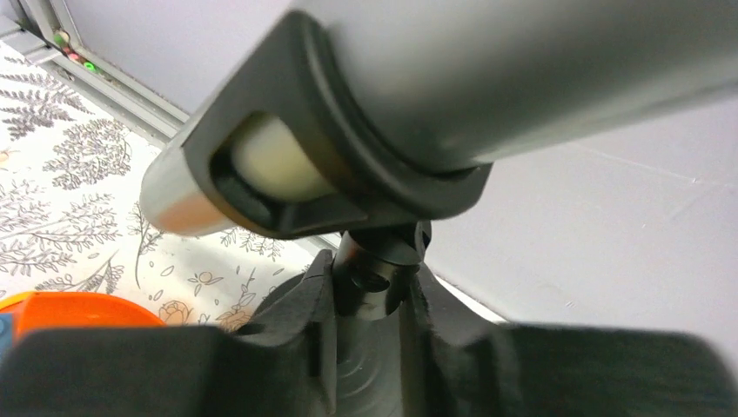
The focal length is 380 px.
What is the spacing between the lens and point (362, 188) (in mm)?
73

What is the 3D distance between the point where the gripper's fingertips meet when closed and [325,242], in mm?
139

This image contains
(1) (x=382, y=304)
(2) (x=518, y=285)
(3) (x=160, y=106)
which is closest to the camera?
(1) (x=382, y=304)

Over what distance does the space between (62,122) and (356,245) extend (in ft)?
0.976

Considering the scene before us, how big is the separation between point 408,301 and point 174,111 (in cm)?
31.7

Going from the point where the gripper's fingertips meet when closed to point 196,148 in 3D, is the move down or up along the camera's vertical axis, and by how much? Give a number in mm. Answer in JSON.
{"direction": "up", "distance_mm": 34}

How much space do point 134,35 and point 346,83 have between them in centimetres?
33.7

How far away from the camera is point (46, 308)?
0.525ft

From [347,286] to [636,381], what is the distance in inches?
3.23

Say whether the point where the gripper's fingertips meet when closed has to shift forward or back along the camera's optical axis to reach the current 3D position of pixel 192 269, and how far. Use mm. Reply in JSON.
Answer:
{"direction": "forward", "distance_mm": 97}

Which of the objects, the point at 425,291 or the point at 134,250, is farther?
the point at 134,250

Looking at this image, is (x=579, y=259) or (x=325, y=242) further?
(x=325, y=242)

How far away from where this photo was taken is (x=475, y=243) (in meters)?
0.283

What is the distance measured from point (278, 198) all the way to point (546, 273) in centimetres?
23.8

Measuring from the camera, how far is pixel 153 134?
0.304 m

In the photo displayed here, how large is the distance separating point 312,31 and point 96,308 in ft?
0.576

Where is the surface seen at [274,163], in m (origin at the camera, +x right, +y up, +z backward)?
(-0.021, 0.011, -0.081)

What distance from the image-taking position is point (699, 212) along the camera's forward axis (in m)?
0.193

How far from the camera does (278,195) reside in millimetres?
88

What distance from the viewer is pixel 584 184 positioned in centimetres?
21.2

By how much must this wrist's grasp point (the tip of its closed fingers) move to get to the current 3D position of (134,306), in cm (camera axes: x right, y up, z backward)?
(-11.7, -2.8, -3.5)

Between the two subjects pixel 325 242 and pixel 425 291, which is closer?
pixel 425 291

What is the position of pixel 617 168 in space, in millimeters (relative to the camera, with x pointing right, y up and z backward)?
(130, 23, -198)

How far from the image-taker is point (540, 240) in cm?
25.3

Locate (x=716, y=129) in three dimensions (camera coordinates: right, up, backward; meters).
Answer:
(0.153, 0.037, -0.166)

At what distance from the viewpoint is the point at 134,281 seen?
23.3cm

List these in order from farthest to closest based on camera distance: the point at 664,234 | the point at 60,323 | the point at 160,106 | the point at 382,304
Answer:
the point at 160,106, the point at 664,234, the point at 60,323, the point at 382,304
